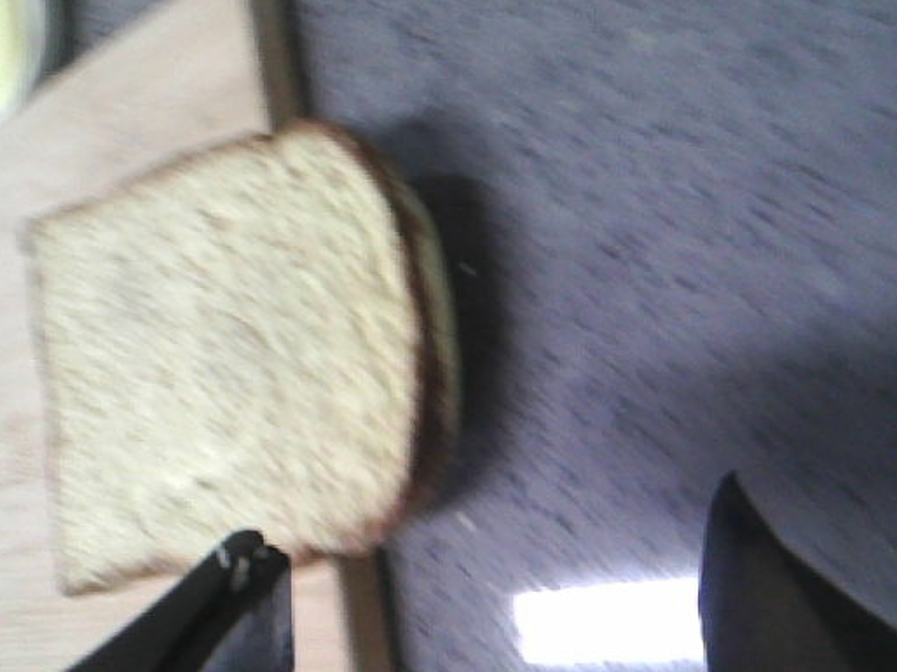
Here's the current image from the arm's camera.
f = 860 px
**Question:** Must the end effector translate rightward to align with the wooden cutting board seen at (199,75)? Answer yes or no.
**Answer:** no

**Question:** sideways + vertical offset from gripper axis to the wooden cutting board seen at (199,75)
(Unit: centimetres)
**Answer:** left by 8.7 centimetres, up by 5.7 centimetres

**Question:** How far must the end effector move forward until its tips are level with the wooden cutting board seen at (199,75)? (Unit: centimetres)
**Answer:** roughly 17.7 centimetres

